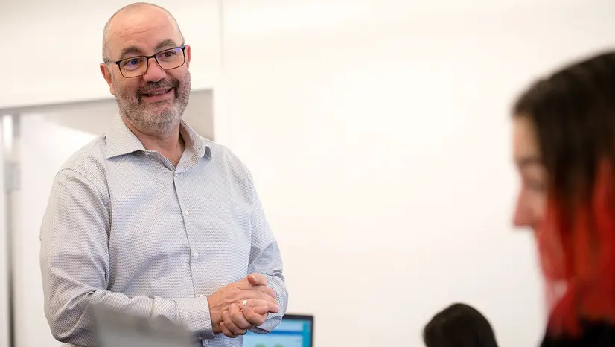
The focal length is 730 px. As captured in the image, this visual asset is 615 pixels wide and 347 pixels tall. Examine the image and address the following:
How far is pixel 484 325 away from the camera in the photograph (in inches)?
58.0

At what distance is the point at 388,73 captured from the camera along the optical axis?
3.16 m

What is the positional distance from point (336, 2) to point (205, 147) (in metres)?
1.51

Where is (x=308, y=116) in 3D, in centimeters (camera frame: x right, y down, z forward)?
(0, -26, 326)

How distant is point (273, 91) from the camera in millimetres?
3302

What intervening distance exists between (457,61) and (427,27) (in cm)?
20

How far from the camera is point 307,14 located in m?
3.28

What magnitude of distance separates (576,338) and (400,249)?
2234 mm

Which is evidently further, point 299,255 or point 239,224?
point 299,255

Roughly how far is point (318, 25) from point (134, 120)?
1.56 m

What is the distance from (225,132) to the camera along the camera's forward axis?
10.9 ft

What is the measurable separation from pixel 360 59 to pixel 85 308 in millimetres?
1916

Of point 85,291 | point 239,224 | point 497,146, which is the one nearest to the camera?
point 85,291

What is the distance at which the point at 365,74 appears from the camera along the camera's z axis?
3.19 m

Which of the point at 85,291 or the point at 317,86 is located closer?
the point at 85,291

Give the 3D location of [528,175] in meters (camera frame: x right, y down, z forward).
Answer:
(0.28, 0.00, 0.94)

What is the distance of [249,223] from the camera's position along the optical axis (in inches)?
78.1

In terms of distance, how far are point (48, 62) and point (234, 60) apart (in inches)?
39.6

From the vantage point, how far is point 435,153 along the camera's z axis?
3.09 meters

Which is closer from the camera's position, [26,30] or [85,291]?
[85,291]

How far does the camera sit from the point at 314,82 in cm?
325

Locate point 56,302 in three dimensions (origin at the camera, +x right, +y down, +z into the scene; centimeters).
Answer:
(-57, 29, 164)

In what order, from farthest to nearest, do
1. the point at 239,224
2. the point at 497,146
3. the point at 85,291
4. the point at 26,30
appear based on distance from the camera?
the point at 26,30 → the point at 497,146 → the point at 239,224 → the point at 85,291
